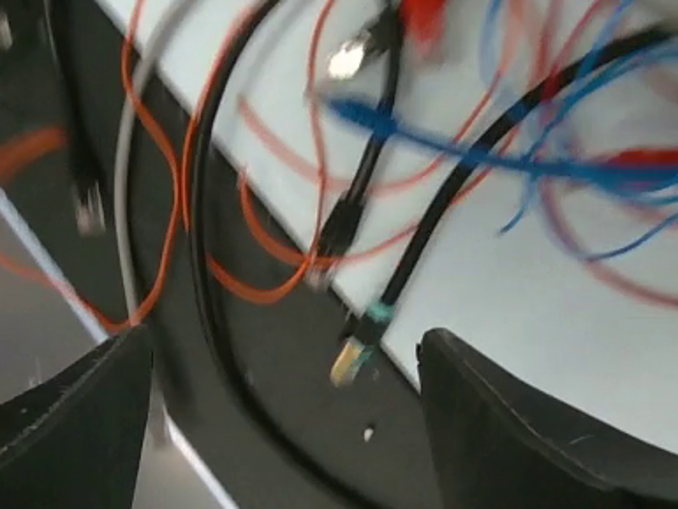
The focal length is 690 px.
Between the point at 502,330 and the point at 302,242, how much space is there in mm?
95

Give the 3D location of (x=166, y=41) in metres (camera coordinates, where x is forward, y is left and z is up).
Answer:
(0.320, 0.081, 0.100)

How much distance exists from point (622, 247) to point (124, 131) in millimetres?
228

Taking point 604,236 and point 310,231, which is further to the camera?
point 310,231

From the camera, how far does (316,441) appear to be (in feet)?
1.074

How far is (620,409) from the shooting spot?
27.5cm

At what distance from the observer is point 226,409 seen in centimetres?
34.3

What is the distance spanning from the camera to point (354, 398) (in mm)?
317

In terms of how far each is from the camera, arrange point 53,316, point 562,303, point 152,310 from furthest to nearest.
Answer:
point 53,316 > point 152,310 > point 562,303

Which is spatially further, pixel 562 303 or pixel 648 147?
pixel 562 303

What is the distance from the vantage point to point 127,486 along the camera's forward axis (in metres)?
0.125

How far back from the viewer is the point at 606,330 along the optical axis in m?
0.271

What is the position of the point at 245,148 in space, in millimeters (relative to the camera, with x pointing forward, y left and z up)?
(316, 43, 48)

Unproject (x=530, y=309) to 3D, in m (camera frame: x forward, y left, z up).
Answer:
(0.281, -0.076, -0.022)

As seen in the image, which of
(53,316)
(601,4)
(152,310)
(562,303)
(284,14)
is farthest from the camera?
(53,316)

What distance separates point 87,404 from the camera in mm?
100

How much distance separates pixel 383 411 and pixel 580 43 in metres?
0.172

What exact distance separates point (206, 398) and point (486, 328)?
14.7 centimetres

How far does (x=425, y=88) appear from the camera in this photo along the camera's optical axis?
0.918 feet

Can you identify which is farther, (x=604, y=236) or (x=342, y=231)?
(x=342, y=231)

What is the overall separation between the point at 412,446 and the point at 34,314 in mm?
227

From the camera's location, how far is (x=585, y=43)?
0.254 m

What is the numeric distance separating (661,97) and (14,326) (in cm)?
34.9
